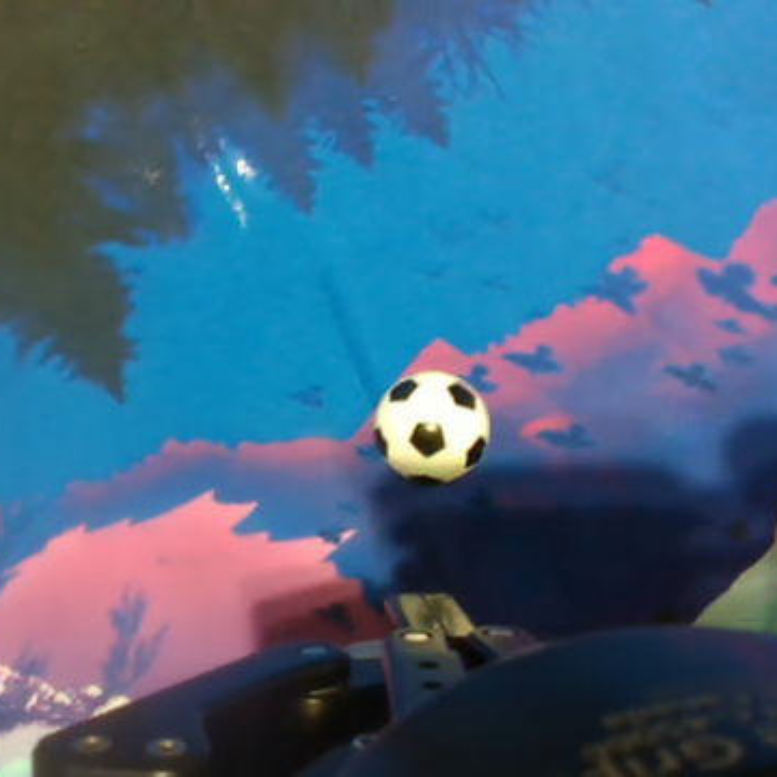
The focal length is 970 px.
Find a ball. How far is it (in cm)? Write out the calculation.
Pixel: (430, 413)
Opposite edges: (374, 427), (488, 427)
Span in pixels = 488 - 374 = 114 px
Actual span ≈ 3.4 cm
Depth = focal length · actual span / span in pixels = 970 · 3.4 / 114 = 28.9 cm
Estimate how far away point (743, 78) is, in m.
0.312
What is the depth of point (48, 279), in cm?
32.4
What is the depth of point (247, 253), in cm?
32.1
